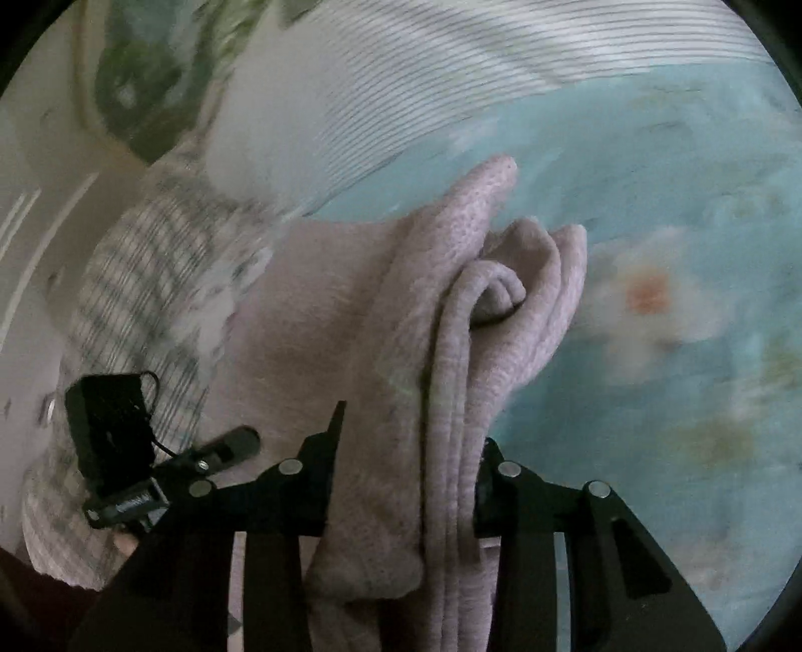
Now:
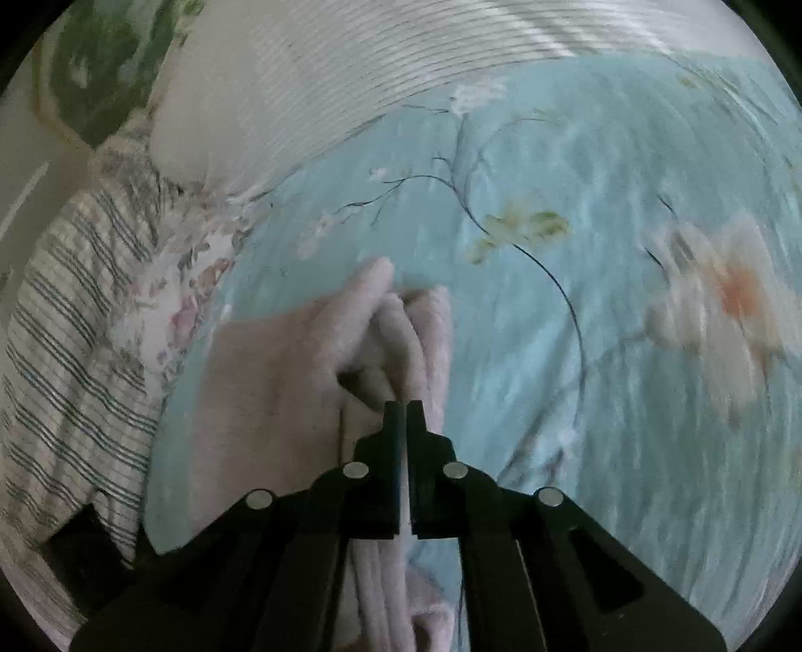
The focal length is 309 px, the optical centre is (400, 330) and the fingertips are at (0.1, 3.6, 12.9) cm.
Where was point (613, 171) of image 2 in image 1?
[567, 195]
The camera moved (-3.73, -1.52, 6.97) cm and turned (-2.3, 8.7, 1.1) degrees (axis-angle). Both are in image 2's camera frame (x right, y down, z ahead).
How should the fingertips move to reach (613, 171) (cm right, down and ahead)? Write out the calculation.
Same point in image 1: (567, 195)
Lens distortion: too large to triangulate
Depth ≈ 13.7 cm
Right of the camera ≈ 13.1 cm
Down from the camera ≈ -9.7 cm
From the fingertips = (right, down, depth) - fingertips = (13.1, -9.7, 13.7) - (0.1, 3.6, 12.9) = (13.0, -13.3, 0.8) cm
If I closed now, would that point be between the fingertips? no
